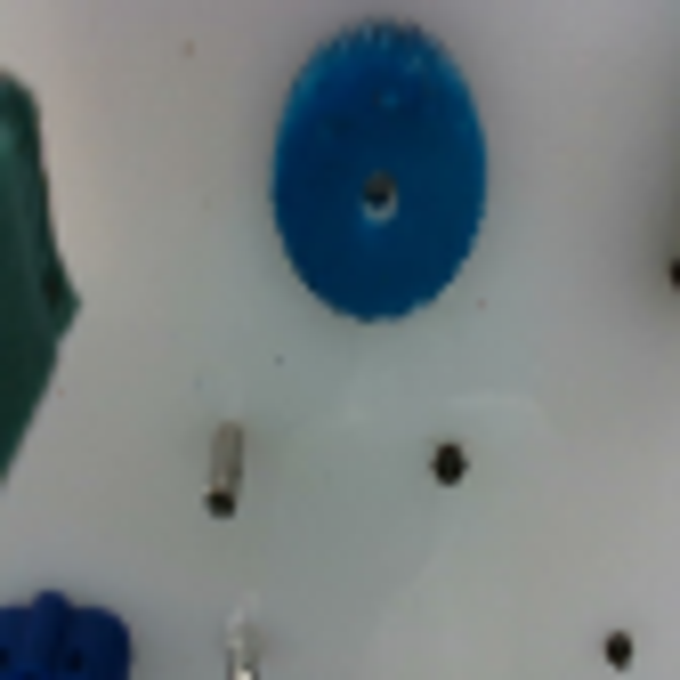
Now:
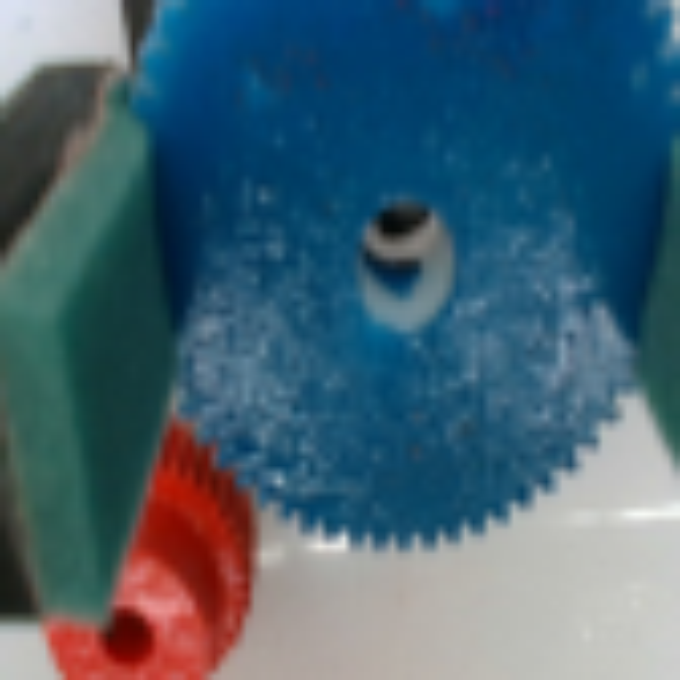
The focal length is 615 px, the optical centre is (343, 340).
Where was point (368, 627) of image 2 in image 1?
out of view
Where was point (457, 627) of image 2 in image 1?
out of view
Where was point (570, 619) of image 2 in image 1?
out of view
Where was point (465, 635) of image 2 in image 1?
out of view
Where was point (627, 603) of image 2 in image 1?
out of view
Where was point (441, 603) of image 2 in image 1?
out of view
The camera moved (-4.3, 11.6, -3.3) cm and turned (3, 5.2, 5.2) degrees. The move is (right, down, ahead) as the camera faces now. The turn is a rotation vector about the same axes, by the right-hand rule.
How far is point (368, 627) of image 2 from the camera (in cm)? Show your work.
Match in image 1: out of view, so can't triangulate
Depth by eye ≈ 39.2 cm
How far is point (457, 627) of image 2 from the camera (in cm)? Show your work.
Match in image 1: out of view, so can't triangulate
Depth by eye ≈ 39.6 cm
